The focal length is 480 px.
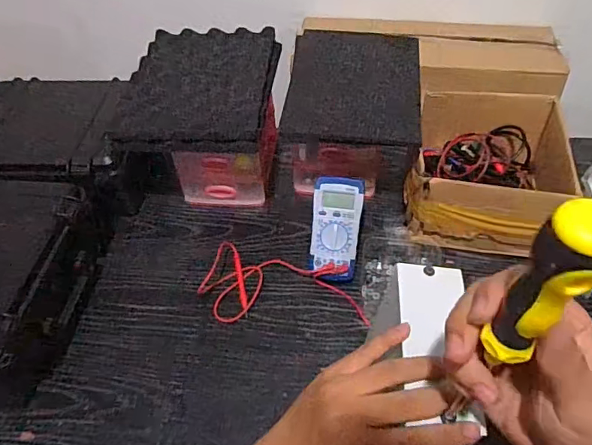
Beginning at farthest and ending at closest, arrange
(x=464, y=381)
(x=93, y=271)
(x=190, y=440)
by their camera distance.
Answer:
(x=93, y=271)
(x=190, y=440)
(x=464, y=381)

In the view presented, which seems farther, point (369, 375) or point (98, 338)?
point (98, 338)

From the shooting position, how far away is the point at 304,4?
3.494 feet

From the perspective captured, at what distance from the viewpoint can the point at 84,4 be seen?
103.7 centimetres

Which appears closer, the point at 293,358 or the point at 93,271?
the point at 293,358

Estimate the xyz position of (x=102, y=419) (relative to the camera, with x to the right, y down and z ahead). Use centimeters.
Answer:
(-23.2, 23.5, 58.9)

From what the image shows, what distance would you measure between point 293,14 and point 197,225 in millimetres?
608

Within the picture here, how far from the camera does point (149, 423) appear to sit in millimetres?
583

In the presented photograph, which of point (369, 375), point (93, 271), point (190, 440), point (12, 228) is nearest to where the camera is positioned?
point (369, 375)

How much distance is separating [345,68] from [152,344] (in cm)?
48.2

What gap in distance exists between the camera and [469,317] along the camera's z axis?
247mm

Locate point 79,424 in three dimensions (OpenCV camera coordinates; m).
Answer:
(-0.258, 0.240, 0.587)

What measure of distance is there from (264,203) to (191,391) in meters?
0.309

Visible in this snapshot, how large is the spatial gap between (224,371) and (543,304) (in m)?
0.481

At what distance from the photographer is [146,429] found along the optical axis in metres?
0.580

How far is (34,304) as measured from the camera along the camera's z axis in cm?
60.3

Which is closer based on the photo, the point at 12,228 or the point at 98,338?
the point at 98,338

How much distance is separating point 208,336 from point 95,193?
0.867ft

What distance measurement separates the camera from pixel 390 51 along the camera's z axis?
0.724 meters

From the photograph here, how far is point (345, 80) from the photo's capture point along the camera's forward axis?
0.718 meters

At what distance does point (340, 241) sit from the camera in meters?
0.654

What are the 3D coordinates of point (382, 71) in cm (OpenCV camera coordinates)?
(13.2, -22.9, 71.7)

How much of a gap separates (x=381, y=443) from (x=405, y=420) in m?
0.024
